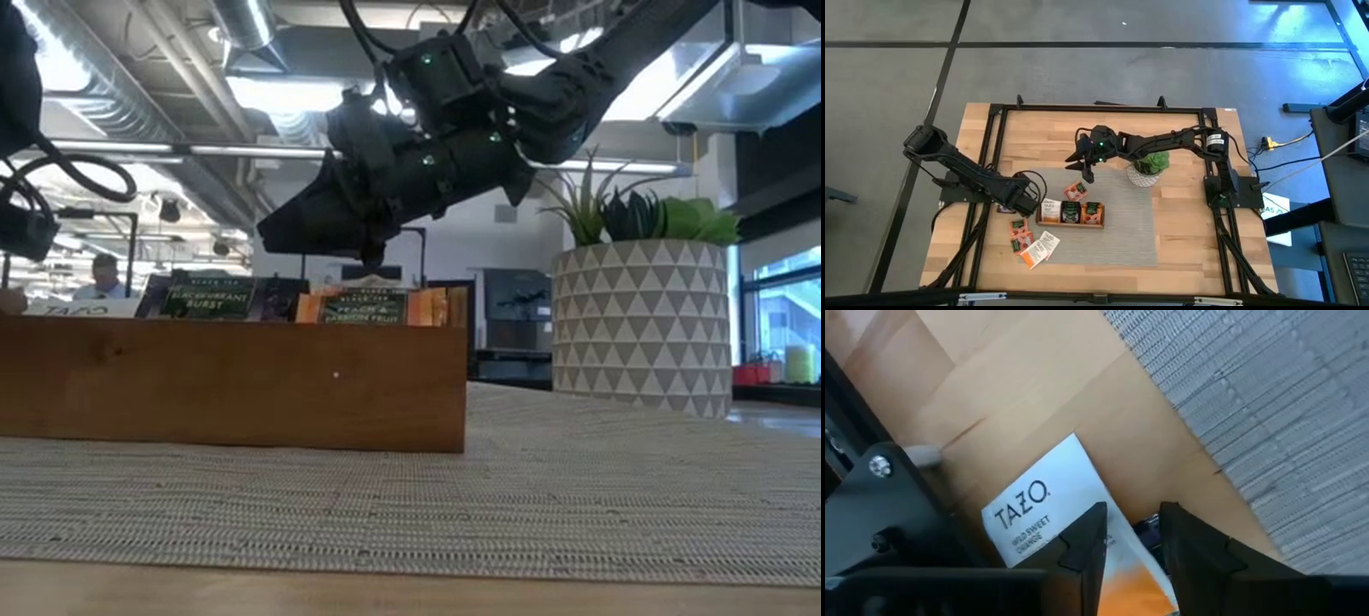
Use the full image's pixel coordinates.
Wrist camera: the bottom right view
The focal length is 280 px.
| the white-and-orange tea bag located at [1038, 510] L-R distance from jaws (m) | left 0.038 |
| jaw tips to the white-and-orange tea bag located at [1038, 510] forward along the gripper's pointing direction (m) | 0.013 |
